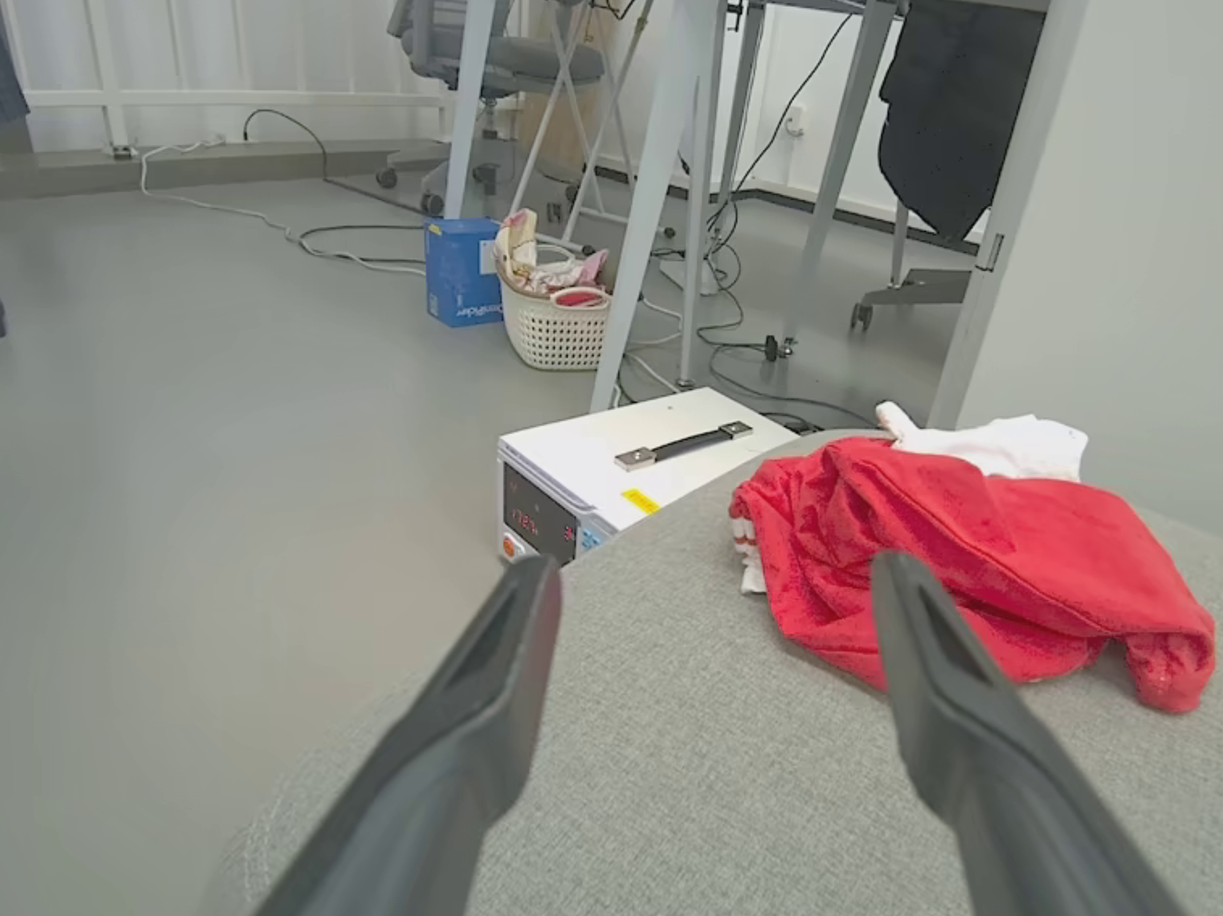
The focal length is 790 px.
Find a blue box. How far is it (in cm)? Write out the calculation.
Location: (465, 297)
Opposite edges: (459, 219), (466, 324)
Span in the image = √((466 - 459)² + (324 - 219)²) = 105 px
True span ≈ 20.5 cm
Depth = focal length × true span / span in the image = 790 × 20.5 / 105 = 154.2 cm
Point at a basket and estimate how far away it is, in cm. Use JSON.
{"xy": [559, 333], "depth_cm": 147.2}
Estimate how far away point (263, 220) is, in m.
2.33
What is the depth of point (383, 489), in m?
1.12
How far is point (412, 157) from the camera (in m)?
2.79
